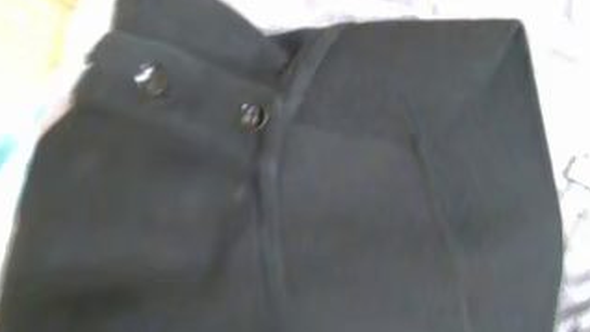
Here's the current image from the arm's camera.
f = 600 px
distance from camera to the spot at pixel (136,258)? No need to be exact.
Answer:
25 cm
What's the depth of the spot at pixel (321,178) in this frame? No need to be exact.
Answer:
25 cm
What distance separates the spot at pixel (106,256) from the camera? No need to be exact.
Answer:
25 cm
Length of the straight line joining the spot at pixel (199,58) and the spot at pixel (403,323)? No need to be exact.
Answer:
14 cm
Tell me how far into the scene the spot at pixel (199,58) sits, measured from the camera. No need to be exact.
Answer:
27 cm
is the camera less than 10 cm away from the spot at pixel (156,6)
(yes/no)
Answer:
no
